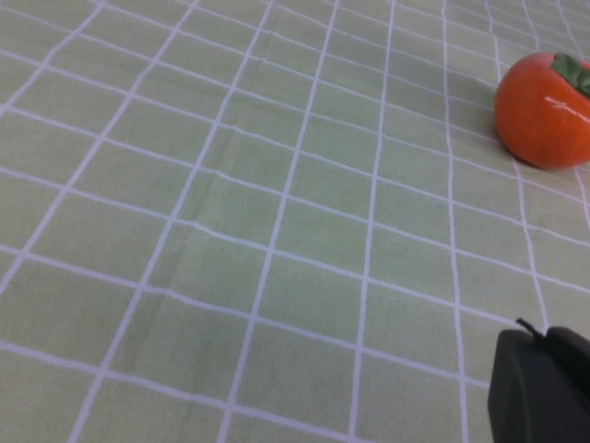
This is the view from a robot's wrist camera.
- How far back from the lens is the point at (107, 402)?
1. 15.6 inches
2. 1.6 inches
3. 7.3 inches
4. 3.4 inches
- 3
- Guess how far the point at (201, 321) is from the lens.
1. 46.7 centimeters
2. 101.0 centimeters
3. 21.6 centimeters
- 3
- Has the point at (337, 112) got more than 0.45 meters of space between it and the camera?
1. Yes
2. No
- 2
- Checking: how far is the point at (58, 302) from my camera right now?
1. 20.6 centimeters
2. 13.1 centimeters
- 1
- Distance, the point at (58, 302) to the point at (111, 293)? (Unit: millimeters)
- 18 millimeters
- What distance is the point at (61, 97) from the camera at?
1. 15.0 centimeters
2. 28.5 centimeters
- 2
